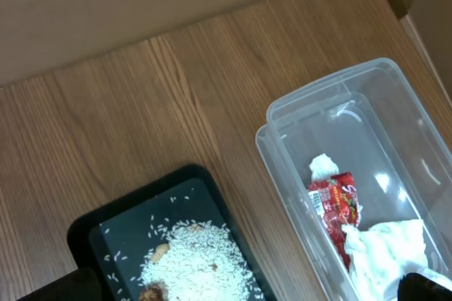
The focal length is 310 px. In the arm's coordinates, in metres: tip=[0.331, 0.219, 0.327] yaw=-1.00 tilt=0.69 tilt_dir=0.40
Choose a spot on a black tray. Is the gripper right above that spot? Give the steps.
Black tray: pixel (115, 227)
Where the gripper would land: (213, 254)
Gap right in the image ≈ -0.126 m
Gap up in the image ≈ 0.032 m
Image right, in the arm's axes = (cos(yaw), sin(yaw)) = (cos(-1.00), sin(-1.00)) = (0.540, -0.841)
Image up, in the arm's axes = (-sin(yaw), cos(yaw)) = (0.841, 0.540)
Move = gap right × image right + gap up × image up = -0.126 × (0.540, -0.841) + 0.032 × (0.841, 0.540) = (-0.041, 0.123) m
Goal = tip + move = (0.331, 0.219) + (-0.041, 0.123) = (0.290, 0.342) m
Length of the move = √((-0.041)² + 0.123²) = 0.130 m
Lined up (within 0.02 m)? 0.130 ≥ 0.02, so no
